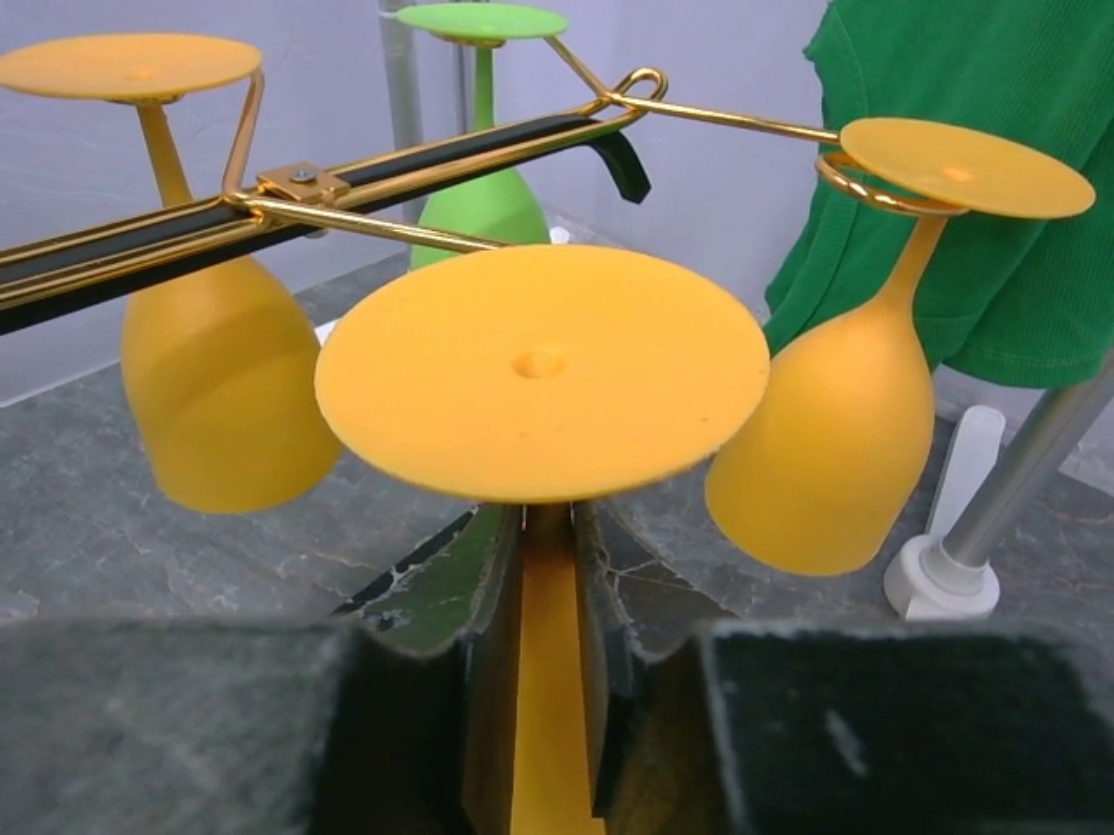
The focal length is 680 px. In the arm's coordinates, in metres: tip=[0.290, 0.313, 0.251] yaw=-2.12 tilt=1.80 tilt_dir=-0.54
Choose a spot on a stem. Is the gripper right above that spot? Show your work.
Stem: pixel (152, 120)
Spot straight below the gripper: (548, 496)
Error right in the picture ~ -0.130 m
Error up in the picture ~ 0.124 m
Picture right, in the arm's axes = (cos(yaw), sin(yaw)) = (cos(-2.12), sin(-2.12)) = (-0.522, -0.853)
Picture up, in the arm's axes = (-sin(yaw), cos(yaw)) = (0.853, -0.522)
Move = error right * picture right + error up * picture up = -0.130 * (-0.522, -0.853) + 0.124 * (0.853, -0.522) = (0.174, 0.046) m
Target = tip + move = (0.290, 0.313) + (0.174, 0.046) = (0.464, 0.359) m
Length of the move = sqrt(0.174**2 + 0.046**2) = 0.180 m
Lined up (within 0.02 m)? 0.180 >= 0.02, so no
